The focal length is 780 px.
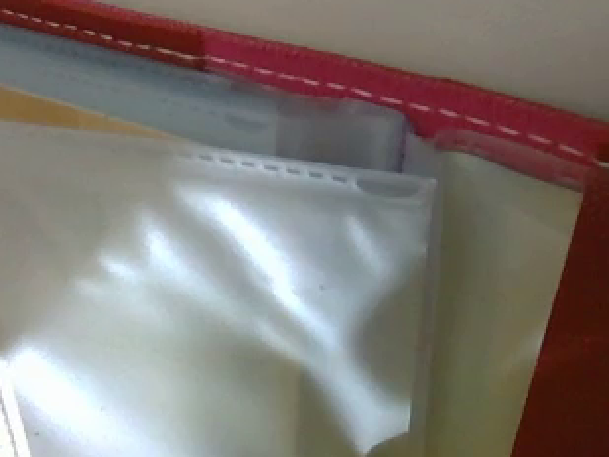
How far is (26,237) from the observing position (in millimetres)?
107

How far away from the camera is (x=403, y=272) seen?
78 mm

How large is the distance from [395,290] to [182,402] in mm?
40

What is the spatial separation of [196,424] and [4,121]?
48 mm

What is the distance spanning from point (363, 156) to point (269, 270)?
18 millimetres

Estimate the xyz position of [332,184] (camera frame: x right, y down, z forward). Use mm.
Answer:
(3, -4, 77)

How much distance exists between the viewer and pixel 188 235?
9.0cm

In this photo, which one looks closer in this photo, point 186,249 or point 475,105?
point 475,105

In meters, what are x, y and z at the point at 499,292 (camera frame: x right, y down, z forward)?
(0.019, 0.006, 0.077)

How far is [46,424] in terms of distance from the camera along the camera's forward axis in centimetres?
12.5

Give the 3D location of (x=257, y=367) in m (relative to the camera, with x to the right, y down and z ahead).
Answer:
(-0.006, 0.017, 0.094)

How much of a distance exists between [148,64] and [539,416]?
5.7 cm

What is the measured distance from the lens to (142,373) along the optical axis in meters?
0.11

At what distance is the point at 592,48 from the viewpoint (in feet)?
0.21

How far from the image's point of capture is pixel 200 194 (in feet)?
0.28

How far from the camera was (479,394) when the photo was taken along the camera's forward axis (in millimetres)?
83

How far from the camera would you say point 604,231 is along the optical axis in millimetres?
68

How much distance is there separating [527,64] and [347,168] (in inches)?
0.75

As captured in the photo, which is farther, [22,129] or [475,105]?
[22,129]
